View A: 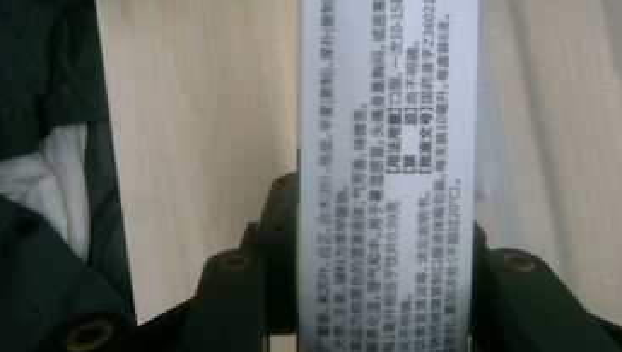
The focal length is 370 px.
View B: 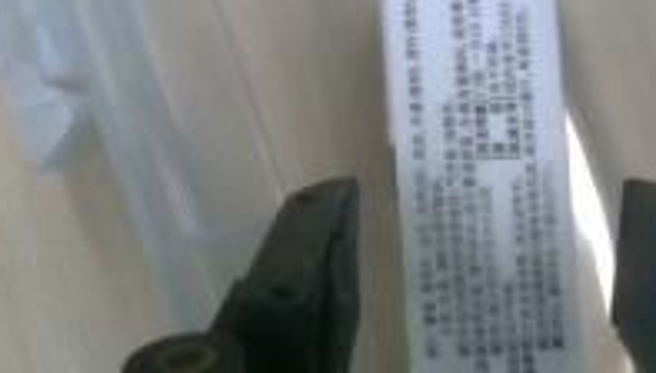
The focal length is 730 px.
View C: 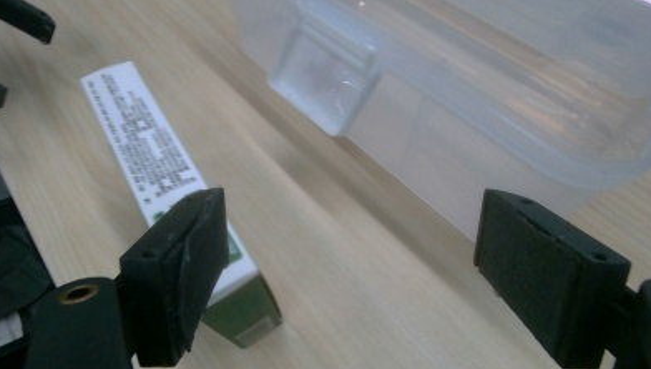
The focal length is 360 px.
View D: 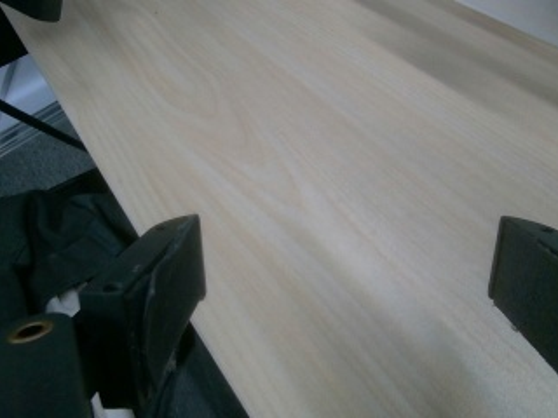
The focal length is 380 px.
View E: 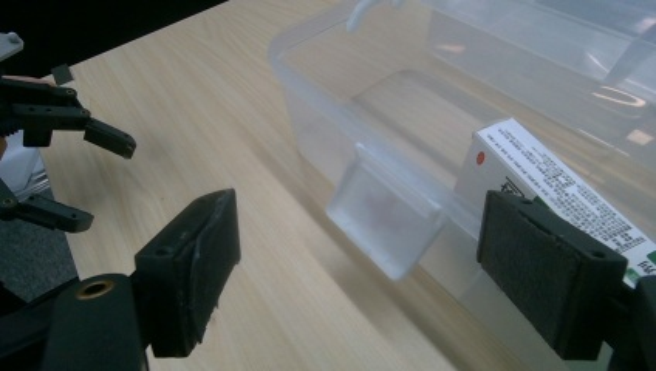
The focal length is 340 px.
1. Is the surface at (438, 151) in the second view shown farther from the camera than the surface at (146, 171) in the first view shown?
no
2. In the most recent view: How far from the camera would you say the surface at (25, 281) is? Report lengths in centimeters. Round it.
102 centimeters
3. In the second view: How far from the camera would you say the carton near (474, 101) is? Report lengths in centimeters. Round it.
11 centimeters
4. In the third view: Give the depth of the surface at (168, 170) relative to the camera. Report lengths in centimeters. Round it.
15 centimeters
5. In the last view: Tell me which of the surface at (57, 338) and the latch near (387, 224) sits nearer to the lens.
the surface at (57, 338)
